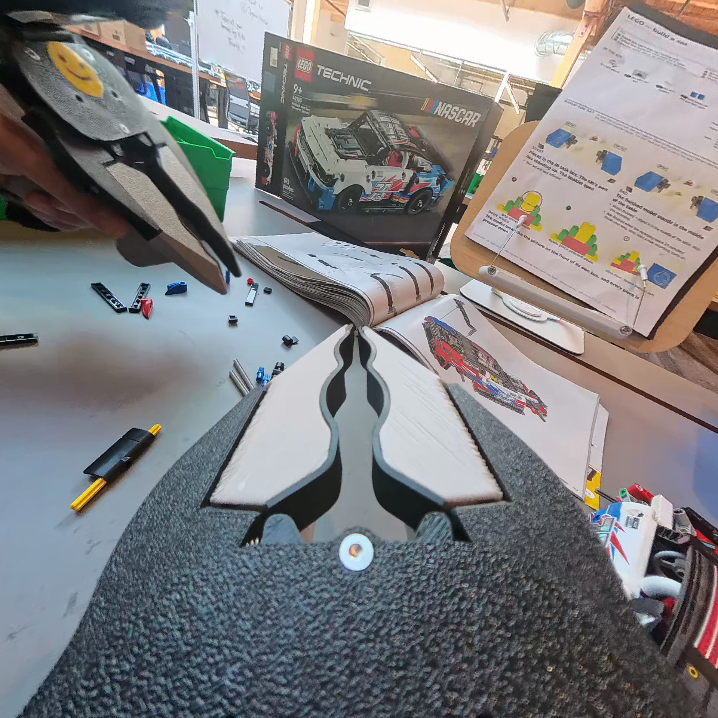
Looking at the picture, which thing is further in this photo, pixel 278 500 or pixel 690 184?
pixel 690 184

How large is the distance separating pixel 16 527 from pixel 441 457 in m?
0.196

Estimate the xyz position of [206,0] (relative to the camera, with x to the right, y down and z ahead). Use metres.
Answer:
(-1.102, -2.595, 2.179)

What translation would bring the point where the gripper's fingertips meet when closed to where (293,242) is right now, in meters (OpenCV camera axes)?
(-0.107, -0.176, 0.338)

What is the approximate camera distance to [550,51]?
4.740 m

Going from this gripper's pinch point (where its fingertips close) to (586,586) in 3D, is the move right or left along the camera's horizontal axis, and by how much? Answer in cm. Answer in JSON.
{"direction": "right", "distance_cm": 3.9}

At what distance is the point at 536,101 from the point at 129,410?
1666 millimetres

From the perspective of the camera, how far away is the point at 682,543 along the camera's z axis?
0.158 metres

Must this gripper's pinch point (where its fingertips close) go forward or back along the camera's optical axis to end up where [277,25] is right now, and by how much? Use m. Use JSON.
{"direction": "forward", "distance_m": 2.453}

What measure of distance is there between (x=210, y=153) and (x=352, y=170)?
26.6cm

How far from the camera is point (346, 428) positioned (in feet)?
0.777

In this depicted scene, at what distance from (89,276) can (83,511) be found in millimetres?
243

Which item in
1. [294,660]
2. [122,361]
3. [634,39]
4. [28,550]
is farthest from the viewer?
[634,39]

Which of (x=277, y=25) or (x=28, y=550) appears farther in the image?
(x=277, y=25)

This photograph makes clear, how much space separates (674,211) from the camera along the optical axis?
0.401m

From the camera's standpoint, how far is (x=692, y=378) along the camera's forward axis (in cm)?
245.3

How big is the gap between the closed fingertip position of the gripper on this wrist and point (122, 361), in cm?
19.2

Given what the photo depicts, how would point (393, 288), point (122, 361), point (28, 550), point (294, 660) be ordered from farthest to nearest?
point (393, 288) > point (122, 361) > point (28, 550) > point (294, 660)

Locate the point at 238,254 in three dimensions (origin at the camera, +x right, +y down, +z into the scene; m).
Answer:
(-0.167, -0.145, 0.419)

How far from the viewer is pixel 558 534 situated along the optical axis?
58 millimetres

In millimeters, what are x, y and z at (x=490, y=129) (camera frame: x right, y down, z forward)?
(202, -352, 463)

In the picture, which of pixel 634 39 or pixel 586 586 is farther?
pixel 634 39

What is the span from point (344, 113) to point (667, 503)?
26.60 inches

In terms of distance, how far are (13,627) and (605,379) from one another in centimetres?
60.1

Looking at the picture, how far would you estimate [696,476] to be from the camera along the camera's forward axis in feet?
1.052

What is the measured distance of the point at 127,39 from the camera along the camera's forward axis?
2091mm

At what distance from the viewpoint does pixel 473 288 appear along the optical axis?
1.916ft
